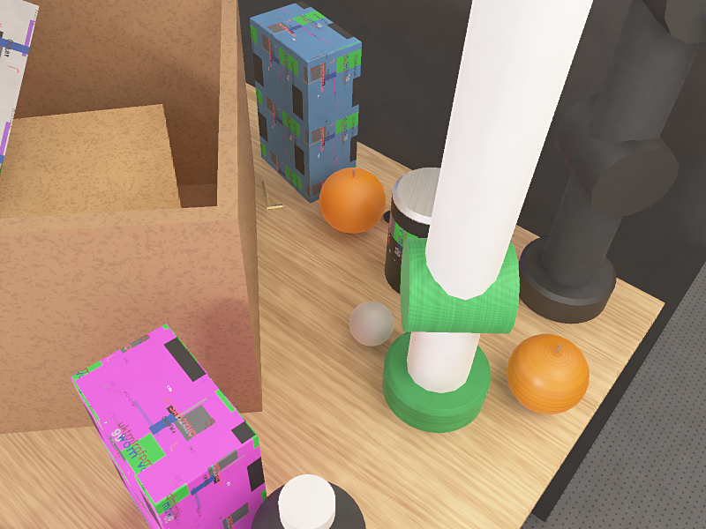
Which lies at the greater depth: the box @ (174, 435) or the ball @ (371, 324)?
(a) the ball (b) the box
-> (a) the ball
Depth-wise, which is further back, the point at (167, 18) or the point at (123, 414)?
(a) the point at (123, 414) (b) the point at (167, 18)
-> (b) the point at (167, 18)
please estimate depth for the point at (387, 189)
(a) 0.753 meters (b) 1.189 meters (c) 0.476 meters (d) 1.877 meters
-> (a) 0.753 meters
